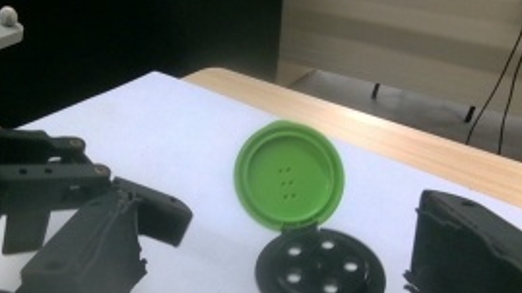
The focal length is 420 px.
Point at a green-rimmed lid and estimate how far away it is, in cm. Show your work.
Pixel: (288, 173)
Opposite edges: (235, 175), (342, 175)
Size in the image = 342 - 235 = 107 px
Actual size: about 4.0 cm
Distance from the camera = focal length * actual size / size in the image = 420 * 4.0 / 107 = 15.7 cm
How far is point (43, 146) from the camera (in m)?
0.190
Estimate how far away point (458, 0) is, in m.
1.221
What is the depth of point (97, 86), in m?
0.904
